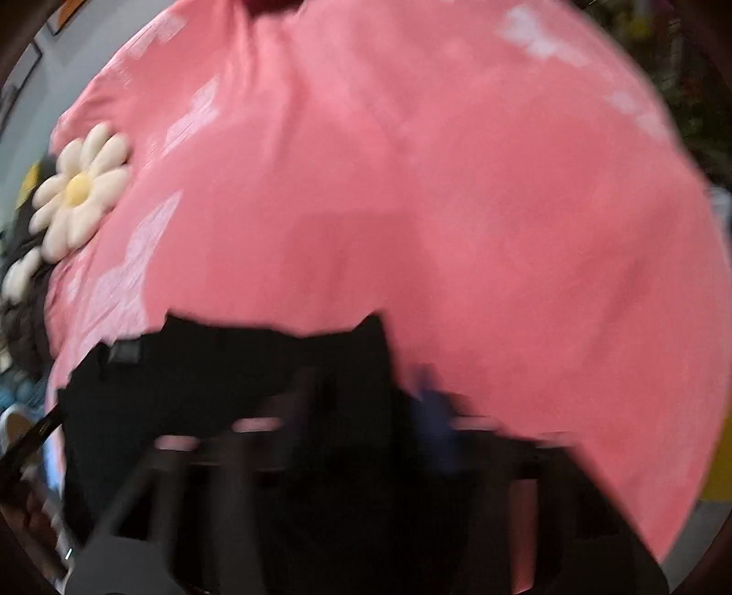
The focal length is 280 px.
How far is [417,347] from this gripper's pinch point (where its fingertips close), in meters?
0.032

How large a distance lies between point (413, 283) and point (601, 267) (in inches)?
4.29

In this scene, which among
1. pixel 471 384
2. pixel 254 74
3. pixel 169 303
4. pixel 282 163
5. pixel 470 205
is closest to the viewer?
pixel 471 384

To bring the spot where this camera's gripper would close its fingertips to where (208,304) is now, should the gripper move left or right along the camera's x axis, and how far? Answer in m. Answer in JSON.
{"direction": "left", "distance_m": 0.120}

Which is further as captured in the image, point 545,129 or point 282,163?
point 282,163

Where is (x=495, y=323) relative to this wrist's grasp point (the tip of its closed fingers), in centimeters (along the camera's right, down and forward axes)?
(6.3, -2.5, 0.4)

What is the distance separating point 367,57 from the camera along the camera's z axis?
23.6 centimetres

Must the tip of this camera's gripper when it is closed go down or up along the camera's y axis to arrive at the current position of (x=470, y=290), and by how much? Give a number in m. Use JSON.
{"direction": "up", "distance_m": 0.042}

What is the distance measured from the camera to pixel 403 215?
0.615 ft

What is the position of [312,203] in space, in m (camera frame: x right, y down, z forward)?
(-0.046, -0.079, 0.217)

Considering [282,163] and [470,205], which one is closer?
[470,205]

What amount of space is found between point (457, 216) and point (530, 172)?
0.056 m

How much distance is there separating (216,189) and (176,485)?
30.1 centimetres

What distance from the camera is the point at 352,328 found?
15.8cm

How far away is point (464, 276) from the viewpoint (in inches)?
5.96

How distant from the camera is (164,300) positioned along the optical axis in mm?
197

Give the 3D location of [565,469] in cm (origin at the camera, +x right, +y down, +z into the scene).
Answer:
(5.1, 4.4, 5.1)

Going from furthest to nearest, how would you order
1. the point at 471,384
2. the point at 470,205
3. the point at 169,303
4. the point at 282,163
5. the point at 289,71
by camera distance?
the point at 289,71, the point at 282,163, the point at 169,303, the point at 470,205, the point at 471,384

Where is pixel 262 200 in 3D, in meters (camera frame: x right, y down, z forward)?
(-0.097, -0.091, 0.233)

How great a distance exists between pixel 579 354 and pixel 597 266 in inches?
1.83

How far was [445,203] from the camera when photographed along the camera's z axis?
6.79 inches

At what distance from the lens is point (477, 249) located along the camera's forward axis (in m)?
0.152

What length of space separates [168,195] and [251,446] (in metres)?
0.387

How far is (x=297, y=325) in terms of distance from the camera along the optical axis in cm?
16.8

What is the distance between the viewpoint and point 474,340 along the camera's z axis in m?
0.136

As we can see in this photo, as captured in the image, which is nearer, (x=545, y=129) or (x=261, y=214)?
(x=545, y=129)

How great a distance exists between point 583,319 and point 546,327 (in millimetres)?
21
